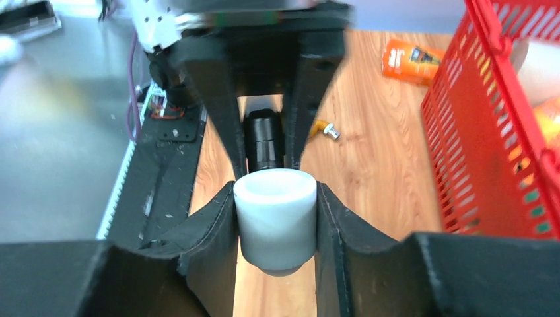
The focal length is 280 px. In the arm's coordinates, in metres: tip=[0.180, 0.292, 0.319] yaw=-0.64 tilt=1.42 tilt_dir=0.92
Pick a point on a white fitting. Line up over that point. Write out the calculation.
White fitting: pixel (275, 193)
Where the gripper would land: (265, 191)
Gap right in the picture ≈ 0.003 m
Gap up in the picture ≈ -0.017 m
Picture right, in the arm's axes = (cos(yaw), sin(yaw)) = (cos(-0.64), sin(-0.64)) = (0.802, -0.597)
Picture up, in the arm's axes = (-sin(yaw), cos(yaw)) = (0.597, 0.802)
Move = gap right * picture right + gap up * picture up = 0.003 * (0.802, -0.597) + (-0.017) * (0.597, 0.802) = (-0.008, -0.015) m
New position = tip + move = (0.180, 0.292) + (-0.008, -0.015) = (0.172, 0.277) m
Distance to move = sqrt((-0.008)^2 + (-0.015)^2) = 0.017 m
Already lined up (within 0.02 m)? 0.017 < 0.02, so yes
